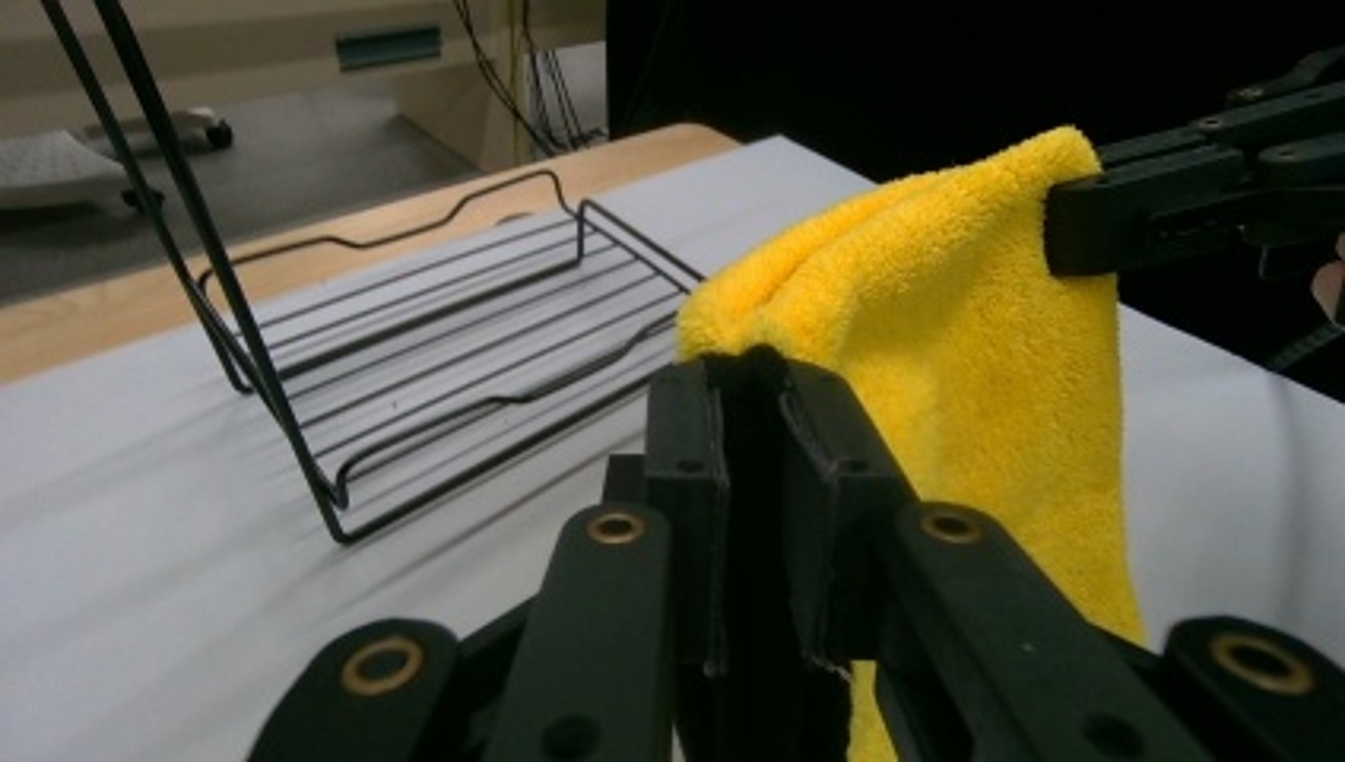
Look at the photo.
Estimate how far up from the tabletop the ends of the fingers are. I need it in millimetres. around 155 millimeters
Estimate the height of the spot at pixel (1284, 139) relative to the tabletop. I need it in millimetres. around 180 millimeters
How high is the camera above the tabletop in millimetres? around 234 millimeters
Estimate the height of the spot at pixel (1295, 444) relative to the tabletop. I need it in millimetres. around 0 millimeters
